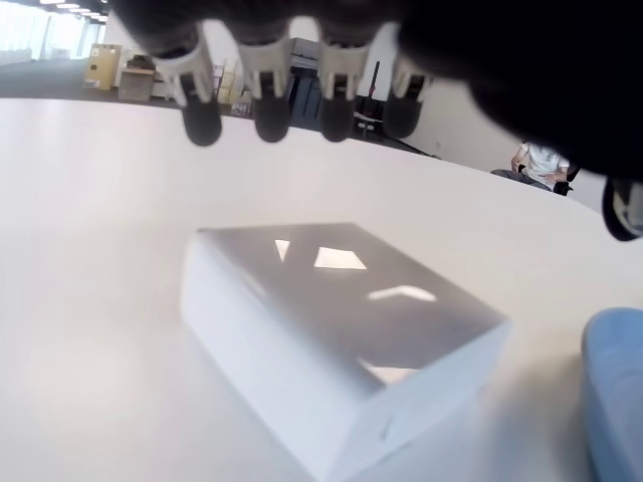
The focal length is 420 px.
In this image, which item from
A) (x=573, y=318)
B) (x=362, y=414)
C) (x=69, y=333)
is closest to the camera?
(x=362, y=414)

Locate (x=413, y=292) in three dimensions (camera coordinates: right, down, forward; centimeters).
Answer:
(2.2, 1.2, 9.7)

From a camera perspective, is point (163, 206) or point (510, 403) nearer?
point (510, 403)

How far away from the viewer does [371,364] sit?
0.224 feet

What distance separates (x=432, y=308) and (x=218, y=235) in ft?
0.176

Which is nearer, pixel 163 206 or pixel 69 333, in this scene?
pixel 69 333

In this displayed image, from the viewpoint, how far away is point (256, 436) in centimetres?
8.1

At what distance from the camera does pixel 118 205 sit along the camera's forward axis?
17.9 centimetres

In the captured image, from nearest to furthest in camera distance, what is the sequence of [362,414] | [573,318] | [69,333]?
[362,414], [69,333], [573,318]

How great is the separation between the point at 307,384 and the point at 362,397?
12mm

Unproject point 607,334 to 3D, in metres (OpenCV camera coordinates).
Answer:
(0.111, 0.035, 0.126)

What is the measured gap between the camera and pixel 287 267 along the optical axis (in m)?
0.094

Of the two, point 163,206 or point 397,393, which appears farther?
point 163,206

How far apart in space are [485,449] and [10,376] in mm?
117

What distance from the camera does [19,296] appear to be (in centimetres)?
9.7

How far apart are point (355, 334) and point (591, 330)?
0.315 ft

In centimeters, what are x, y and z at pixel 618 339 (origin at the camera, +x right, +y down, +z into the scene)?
(12.1, 3.9, 13.0)

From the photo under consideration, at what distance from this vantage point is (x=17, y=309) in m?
0.092

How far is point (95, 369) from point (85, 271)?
0.160ft

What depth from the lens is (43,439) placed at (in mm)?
60

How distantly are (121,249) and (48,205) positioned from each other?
0.057 meters

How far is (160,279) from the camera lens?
131mm

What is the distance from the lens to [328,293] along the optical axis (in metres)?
0.088
